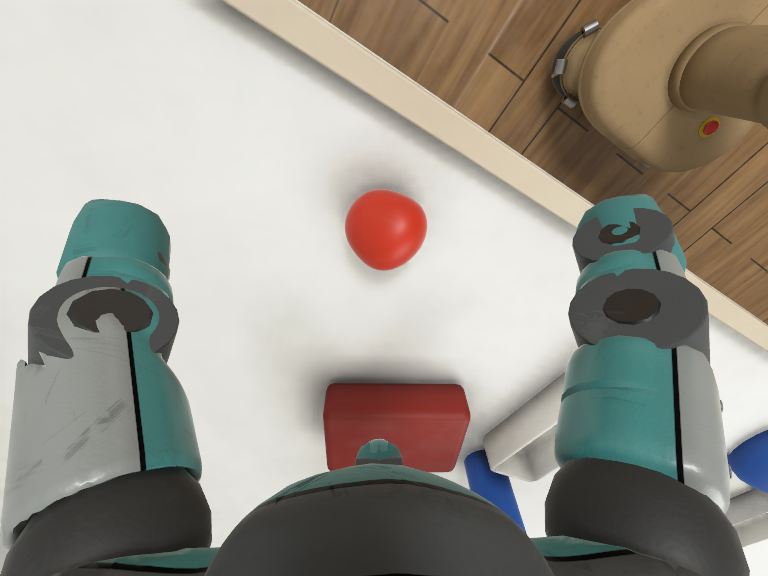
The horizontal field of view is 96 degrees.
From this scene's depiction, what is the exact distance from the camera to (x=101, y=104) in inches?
9.08

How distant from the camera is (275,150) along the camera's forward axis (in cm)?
25.1

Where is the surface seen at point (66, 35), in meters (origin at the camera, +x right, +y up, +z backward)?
(-0.192, 0.152, -0.209)

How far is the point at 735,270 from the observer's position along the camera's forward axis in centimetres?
145.8

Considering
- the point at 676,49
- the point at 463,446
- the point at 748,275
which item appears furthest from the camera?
the point at 748,275

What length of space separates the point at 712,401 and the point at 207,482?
0.630m

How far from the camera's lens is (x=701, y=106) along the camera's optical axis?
2.532 ft

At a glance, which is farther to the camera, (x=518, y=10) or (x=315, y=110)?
(x=518, y=10)

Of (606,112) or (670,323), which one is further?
(606,112)

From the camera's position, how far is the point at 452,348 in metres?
0.374

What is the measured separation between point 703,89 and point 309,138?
3.076 ft

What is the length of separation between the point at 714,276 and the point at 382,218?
1875 mm

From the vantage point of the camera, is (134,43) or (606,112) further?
(606,112)

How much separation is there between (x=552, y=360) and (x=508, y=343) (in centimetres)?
6.3

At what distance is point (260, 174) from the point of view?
0.855ft

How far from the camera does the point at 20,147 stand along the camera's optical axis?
24.4 cm

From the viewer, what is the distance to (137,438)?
5.3 cm

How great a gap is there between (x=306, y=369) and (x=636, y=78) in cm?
98.7

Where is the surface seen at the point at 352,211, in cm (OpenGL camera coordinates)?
(-2.2, 5.5, -24.7)

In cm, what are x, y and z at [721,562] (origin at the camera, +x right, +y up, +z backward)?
(4.2, -3.4, -4.3)

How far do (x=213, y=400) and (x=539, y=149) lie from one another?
1186 mm

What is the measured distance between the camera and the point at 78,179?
0.259m

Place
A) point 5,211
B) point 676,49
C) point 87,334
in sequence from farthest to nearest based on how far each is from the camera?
point 676,49
point 5,211
point 87,334
